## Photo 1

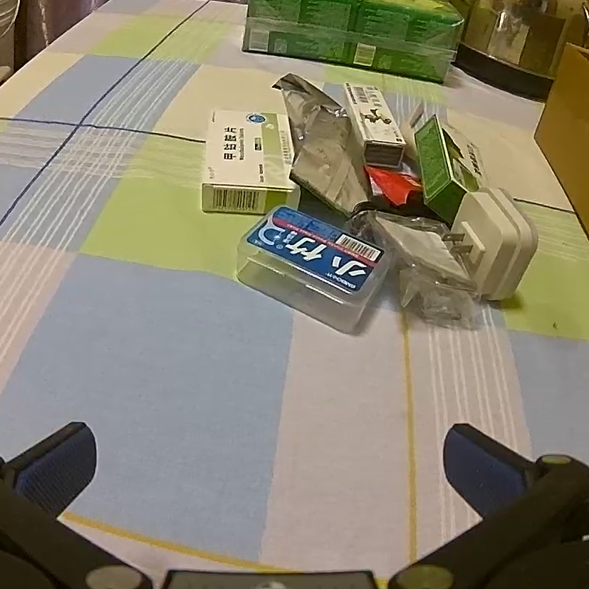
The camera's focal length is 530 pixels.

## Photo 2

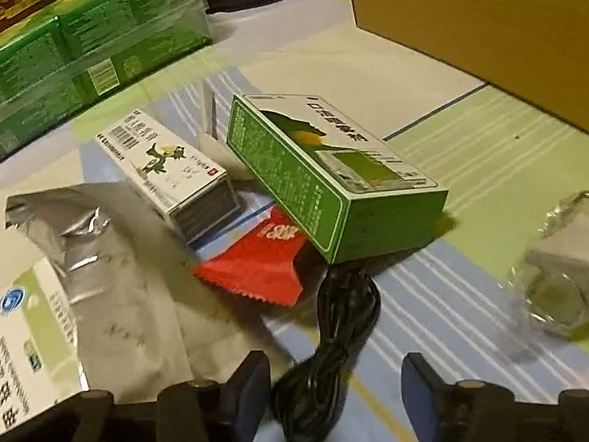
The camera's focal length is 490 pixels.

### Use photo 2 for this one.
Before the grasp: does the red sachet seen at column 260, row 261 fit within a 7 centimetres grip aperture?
yep

